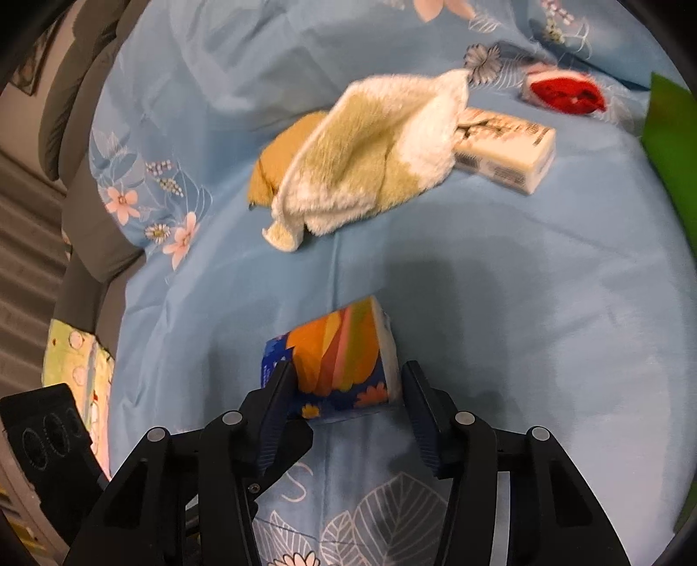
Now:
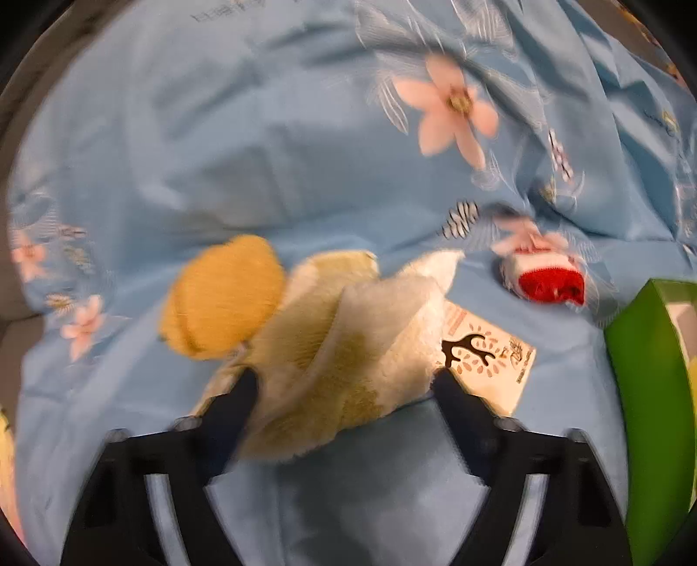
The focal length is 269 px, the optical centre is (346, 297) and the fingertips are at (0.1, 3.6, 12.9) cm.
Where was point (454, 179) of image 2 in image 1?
[457, 32]
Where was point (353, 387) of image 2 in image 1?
[389, 161]
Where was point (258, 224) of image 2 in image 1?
[318, 105]
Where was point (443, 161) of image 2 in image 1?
[443, 21]
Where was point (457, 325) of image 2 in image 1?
[475, 116]
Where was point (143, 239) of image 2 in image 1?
[226, 145]
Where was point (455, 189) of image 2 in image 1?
[461, 39]
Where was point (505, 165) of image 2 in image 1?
[500, 14]
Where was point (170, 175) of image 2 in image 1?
[236, 89]
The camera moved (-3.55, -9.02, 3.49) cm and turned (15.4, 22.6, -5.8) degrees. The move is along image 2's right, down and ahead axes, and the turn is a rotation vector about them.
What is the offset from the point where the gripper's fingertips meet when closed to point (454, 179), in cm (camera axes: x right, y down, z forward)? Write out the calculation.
In image 1: (457, 32)
Lens distortion: too large to triangulate
Depth ~ 18.8 cm
Right of the camera ~ 8.6 cm
Down from the camera ~ -9.4 cm
Offset = (right, down, depth) - fingertips = (8.6, -9.4, 18.8) - (0.1, 3.6, 12.9) = (8.5, -13.0, 5.9) cm
Would the fingertips close on that exact spot? no
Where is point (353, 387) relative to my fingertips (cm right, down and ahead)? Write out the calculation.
In image 1: (389, 161)
Lens distortion: too large to triangulate
Depth ~ 13.2 cm
Right of the camera ~ 0.4 cm
Down from the camera ~ 4.6 cm
Offset = (right, down, depth) - fingertips = (0.4, 4.6, 13.2) - (0.1, 3.6, 12.9) = (0.3, 1.0, 0.3) cm
Would the fingertips close on that exact spot? maybe
